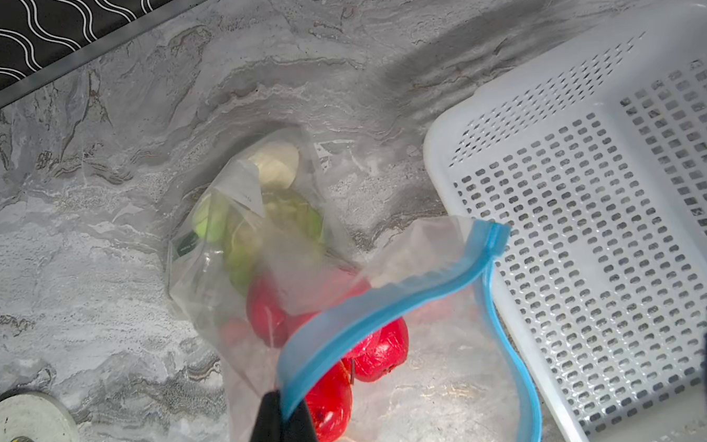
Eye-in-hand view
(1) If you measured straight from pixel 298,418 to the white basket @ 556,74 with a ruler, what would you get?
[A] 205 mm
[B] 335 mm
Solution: B
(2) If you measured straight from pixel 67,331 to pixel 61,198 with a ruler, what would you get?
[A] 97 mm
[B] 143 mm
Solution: B
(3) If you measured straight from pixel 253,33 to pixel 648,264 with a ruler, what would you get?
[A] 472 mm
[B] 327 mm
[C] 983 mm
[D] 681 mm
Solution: A
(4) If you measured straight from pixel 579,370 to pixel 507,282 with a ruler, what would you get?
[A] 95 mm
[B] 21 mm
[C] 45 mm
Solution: A
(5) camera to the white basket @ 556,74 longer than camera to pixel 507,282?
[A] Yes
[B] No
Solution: B
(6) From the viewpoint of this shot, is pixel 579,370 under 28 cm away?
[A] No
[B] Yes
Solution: A
